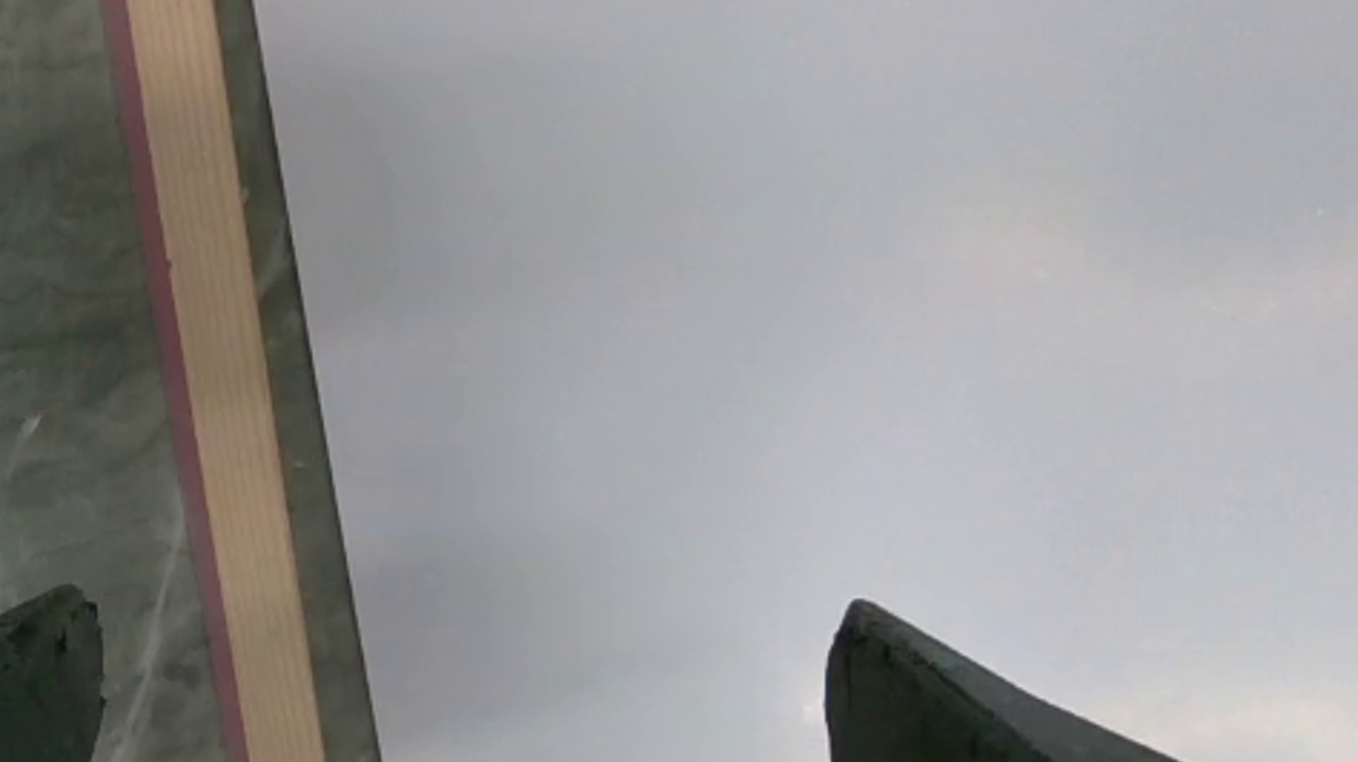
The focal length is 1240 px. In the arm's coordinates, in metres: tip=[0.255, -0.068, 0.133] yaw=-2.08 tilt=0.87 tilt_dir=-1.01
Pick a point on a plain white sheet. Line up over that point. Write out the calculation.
Plain white sheet: pixel (898, 253)
Spot straight below the gripper: (213, 490)
Error right in the image ≈ 0.172 m
Error up in the image ≈ 0.048 m
Image right, in the arm's axes = (cos(yaw), sin(yaw)) = (cos(-2.08), sin(-2.08)) = (-0.487, -0.873)
Image up, in the arm's axes = (-sin(yaw), cos(yaw)) = (0.873, -0.487)
Move = error right × image right + error up × image up = 0.172 × (-0.487, -0.873) + 0.048 × (0.873, -0.487) = (-0.042, -0.174) m
Goal = tip + move = (0.255, -0.068) + (-0.042, -0.174) = (0.213, -0.242) m
Length of the move = √((-0.042)² + (-0.174)²) = 0.179 m
Already lined up (within 0.02 m)? 0.179 ≥ 0.02, so no
